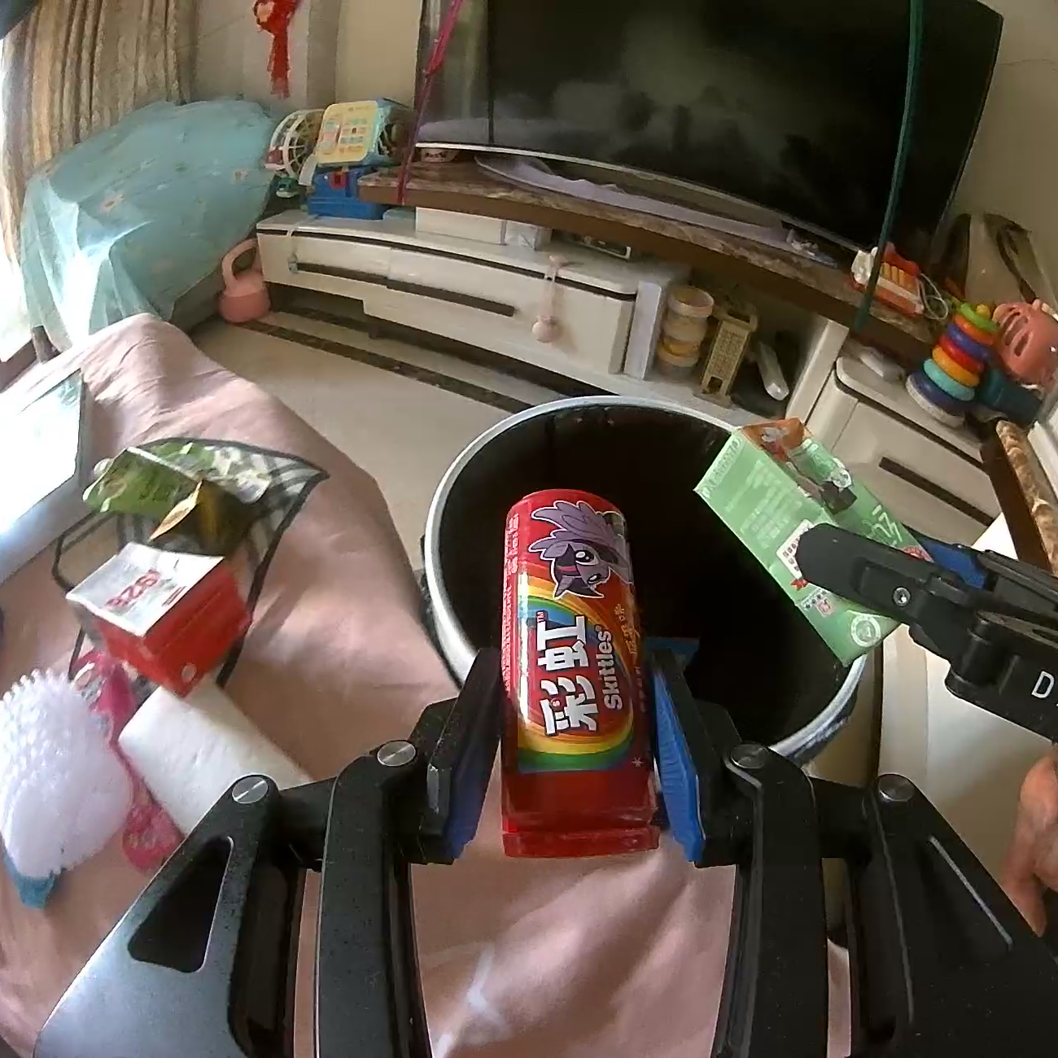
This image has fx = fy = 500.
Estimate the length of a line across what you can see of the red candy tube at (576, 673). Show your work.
Physical size ≈ 3.0 cm
Edges: (503, 673), (640, 673)
Apparent size = 640 − 503 = 137 px
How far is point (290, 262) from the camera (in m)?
1.11
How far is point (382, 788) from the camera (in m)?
0.07
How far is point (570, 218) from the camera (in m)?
0.81
